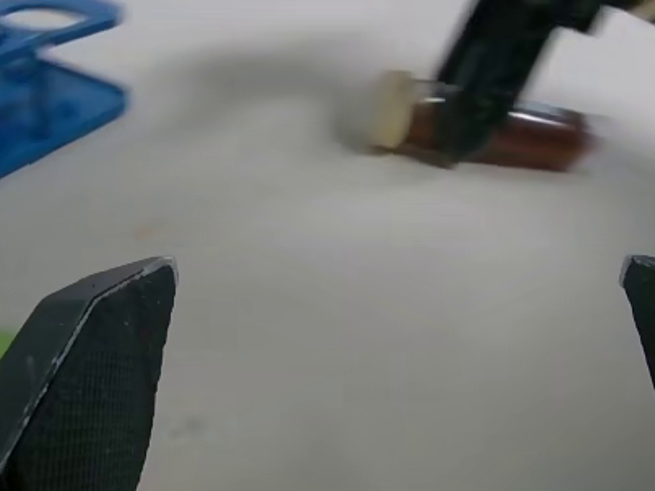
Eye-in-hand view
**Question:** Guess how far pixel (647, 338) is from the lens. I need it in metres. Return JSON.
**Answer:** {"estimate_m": 0.094}

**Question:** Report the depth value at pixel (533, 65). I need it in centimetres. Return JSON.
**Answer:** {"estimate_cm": 25.5}

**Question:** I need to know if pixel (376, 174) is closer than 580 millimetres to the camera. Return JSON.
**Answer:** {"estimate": true}

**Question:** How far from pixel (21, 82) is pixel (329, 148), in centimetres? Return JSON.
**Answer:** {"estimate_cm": 13.2}

